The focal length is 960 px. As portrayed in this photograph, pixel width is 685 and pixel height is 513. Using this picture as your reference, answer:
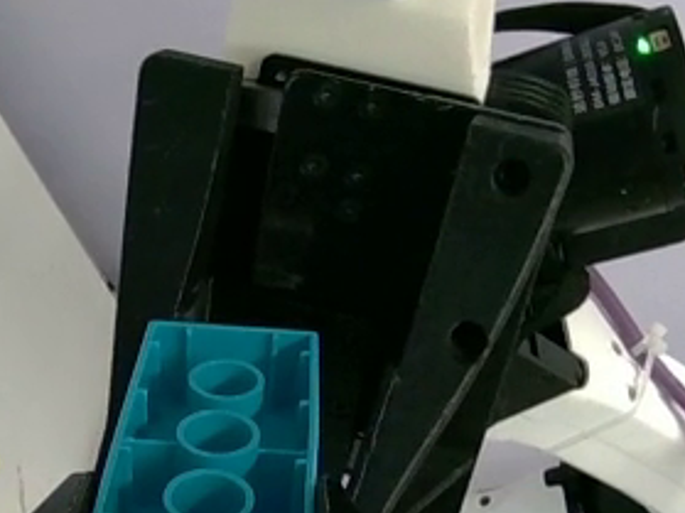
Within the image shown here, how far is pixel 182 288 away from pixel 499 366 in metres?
0.067

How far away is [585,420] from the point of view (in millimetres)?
401

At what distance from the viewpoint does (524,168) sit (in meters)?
0.196

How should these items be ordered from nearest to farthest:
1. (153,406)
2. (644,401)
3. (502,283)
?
(153,406), (502,283), (644,401)

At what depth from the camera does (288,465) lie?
140 millimetres

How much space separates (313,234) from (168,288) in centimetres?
3.4

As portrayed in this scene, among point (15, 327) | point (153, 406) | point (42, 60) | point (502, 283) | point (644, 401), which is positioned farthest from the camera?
point (42, 60)

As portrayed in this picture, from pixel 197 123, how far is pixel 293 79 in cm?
2.2

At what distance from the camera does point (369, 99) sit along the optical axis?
20.2cm

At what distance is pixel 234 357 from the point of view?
0.538 ft

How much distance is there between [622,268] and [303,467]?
68.3 centimetres

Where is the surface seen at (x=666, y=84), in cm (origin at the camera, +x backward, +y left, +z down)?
(-26.7, -8.4, -4.4)

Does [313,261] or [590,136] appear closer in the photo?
[313,261]

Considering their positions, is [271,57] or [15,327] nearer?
[271,57]

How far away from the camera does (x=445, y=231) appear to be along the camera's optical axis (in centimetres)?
19.6

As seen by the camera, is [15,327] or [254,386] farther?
[15,327]

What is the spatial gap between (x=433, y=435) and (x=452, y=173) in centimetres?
5.3

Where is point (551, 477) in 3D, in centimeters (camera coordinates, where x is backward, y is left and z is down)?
(-54.8, -11.8, 12.6)

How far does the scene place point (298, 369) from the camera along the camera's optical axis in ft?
0.536

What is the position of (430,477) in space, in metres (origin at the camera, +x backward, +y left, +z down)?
(-0.207, -0.019, 0.048)

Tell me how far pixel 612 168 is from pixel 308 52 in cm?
10.2

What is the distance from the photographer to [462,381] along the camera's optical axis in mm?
193

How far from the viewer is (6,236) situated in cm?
69.6
